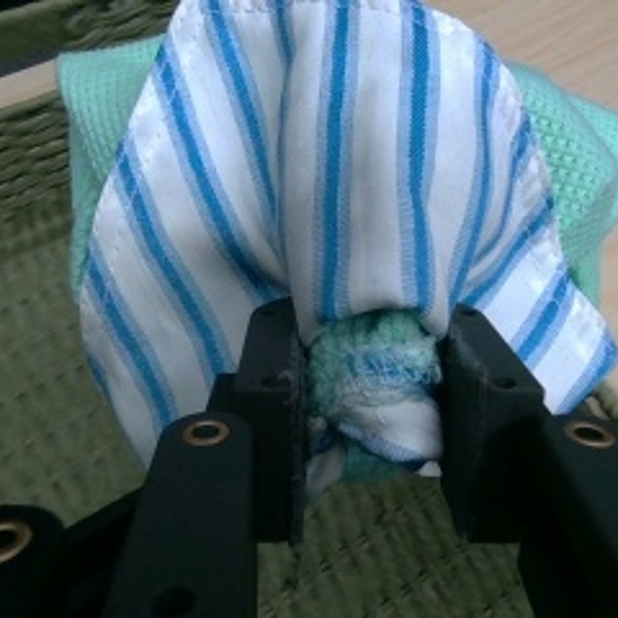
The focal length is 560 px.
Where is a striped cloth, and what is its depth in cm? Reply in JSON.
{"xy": [328, 181], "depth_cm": 8.7}
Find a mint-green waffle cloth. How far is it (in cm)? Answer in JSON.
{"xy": [593, 173], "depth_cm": 11.3}
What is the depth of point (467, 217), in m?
0.09
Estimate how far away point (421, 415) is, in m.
0.09
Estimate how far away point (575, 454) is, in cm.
6.6
